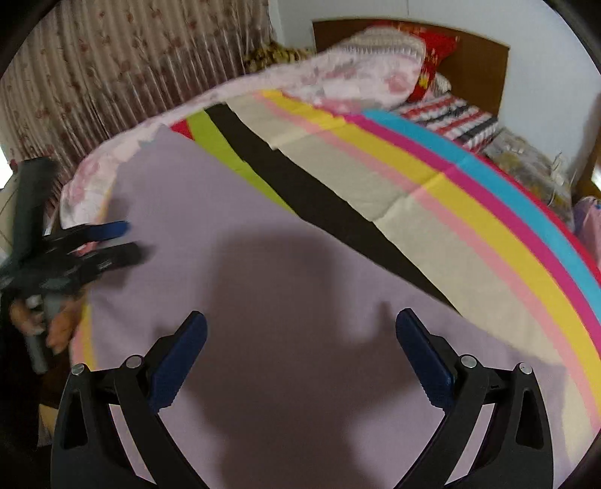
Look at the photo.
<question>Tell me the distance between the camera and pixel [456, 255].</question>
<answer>6.6 inches</answer>
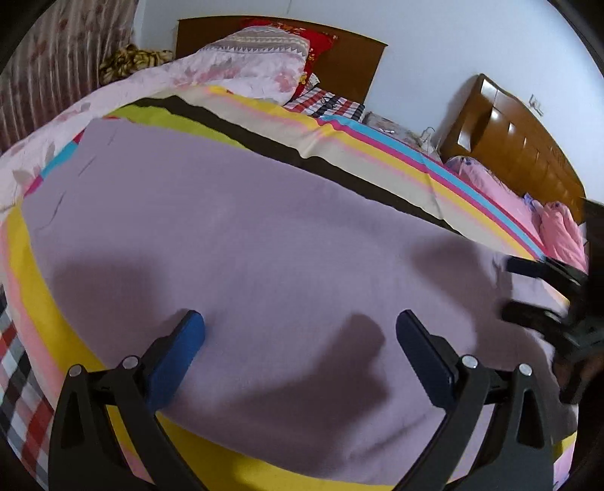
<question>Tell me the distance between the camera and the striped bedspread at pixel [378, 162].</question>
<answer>11.3 inches</answer>
